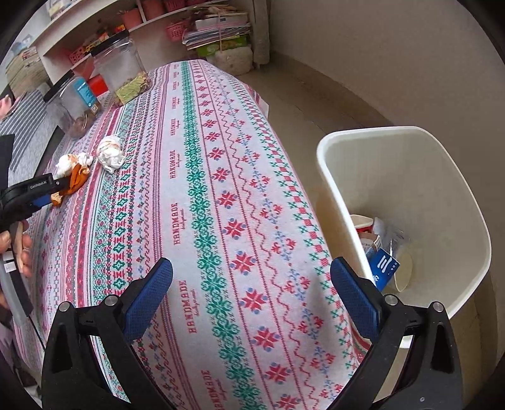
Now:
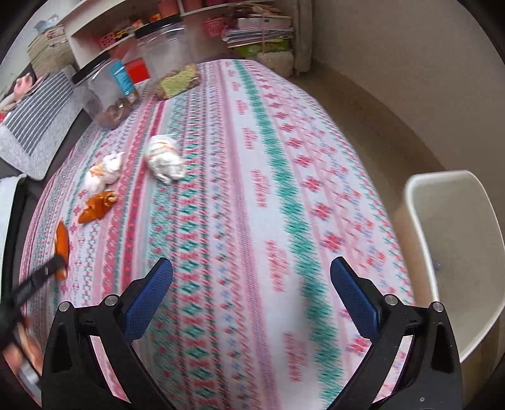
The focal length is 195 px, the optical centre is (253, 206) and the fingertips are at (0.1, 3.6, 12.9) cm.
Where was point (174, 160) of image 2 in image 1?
[114, 152]
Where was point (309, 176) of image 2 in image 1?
[215, 148]
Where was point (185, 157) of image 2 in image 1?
[127, 150]
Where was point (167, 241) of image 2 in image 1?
[107, 216]
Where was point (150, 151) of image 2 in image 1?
[99, 149]
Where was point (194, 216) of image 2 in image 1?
[126, 193]
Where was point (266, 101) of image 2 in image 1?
[195, 94]
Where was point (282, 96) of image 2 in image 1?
[211, 87]
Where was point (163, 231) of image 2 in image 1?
[106, 209]
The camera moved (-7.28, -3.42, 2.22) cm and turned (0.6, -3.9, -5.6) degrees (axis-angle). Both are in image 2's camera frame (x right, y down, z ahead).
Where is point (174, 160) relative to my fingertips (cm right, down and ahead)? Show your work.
Same point in image 1: (114, 152)
Lens distortion: too large to triangulate
Depth by eye ≈ 17.9 cm
Right of the camera ≈ -7.8 cm
Down from the camera ≈ -4.6 cm
From the fingertips = (right, down, depth) - fingertips = (-7.8, -4.6, 17.9) - (0.1, 3.6, 12.9) = (-7.9, -8.2, 5.0) cm
Between the fingers? no
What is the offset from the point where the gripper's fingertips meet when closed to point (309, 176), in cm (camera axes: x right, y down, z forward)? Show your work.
Same point in image 1: (215, 148)
Lens distortion: small
Corrected for the turn = (215, 148) rotated by (-0.6, 3.9, 5.6) degrees = (234, 148)
Disparity in x = 234 - 309 = -75 px
Pixels from centre = 234 - 253 = -19 px
Depth = (focal length * move right - pixels from centre * move ahead) / disparity = (195 * (-7.28) - (-19) * 2.22) / (-75) = (-1419.6 - (-42.18)) / (-75) = -1377.42 / (-75) = 18.4 cm
Right of the camera ≈ 5.5 cm
Down from the camera ≈ -2.9 cm
From the fingertips = (right, down, depth) - fingertips = (5.5, -2.9, 18.4) - (0.1, 3.6, 12.9) = (5.4, -6.5, 5.5) cm
Between the fingers? no
